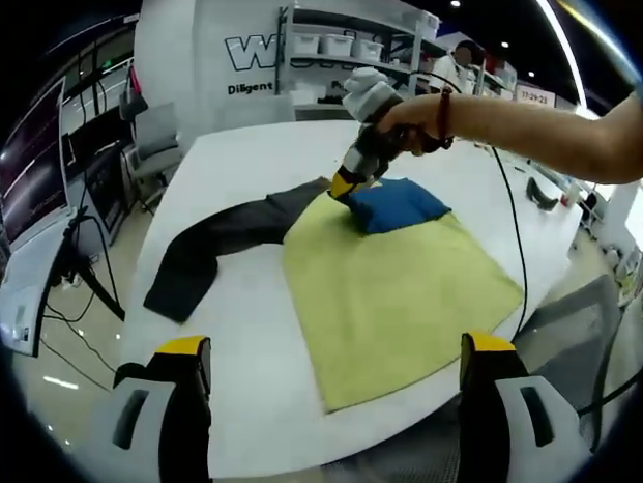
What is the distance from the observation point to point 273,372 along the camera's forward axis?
0.640ft

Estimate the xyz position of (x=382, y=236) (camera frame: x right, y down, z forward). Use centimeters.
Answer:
(10.1, -0.8, 35.4)

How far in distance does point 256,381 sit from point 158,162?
2065 millimetres

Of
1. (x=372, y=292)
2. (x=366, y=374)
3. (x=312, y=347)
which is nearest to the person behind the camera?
(x=366, y=374)

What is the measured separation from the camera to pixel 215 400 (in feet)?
0.53

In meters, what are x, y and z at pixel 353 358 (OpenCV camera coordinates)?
(0.033, 0.124, 0.209)

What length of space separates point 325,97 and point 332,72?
63.8 cm

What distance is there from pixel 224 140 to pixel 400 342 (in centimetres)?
91.6

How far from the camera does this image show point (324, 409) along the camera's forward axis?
0.17m

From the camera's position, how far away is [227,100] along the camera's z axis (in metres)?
1.99

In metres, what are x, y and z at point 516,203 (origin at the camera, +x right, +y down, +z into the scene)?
(0.666, -0.130, 0.523)

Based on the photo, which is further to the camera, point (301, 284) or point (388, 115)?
point (301, 284)

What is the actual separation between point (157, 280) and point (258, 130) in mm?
843

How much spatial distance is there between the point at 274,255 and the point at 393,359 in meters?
0.21

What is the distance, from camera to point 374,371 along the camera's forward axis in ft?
0.65

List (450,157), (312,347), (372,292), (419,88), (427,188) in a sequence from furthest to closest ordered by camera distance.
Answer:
1. (419,88)
2. (450,157)
3. (427,188)
4. (372,292)
5. (312,347)

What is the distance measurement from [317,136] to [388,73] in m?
2.65

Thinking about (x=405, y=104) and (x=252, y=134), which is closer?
(x=405, y=104)

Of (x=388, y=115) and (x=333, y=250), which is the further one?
(x=333, y=250)

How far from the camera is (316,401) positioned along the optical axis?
0.17 metres

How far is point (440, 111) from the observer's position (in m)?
0.19

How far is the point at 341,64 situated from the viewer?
84.90 inches

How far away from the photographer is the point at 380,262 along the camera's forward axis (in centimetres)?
31.2
